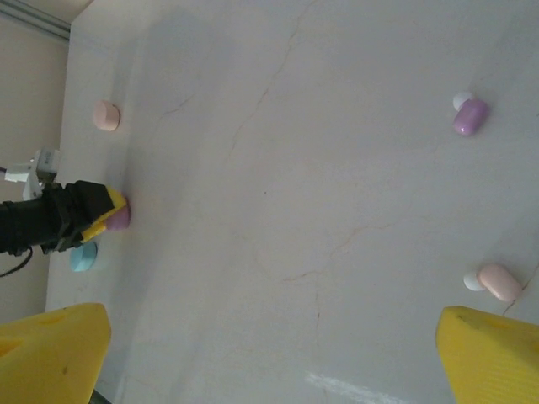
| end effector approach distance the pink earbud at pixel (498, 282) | 0.080 m. |
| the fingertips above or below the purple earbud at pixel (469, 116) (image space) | Below. |
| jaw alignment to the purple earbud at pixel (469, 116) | Right 0.119 m, up 0.030 m. |
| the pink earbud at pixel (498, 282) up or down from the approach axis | Down. |
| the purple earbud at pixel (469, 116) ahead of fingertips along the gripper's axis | 0.133 m. |
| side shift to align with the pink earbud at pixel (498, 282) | Right 0.130 m. |
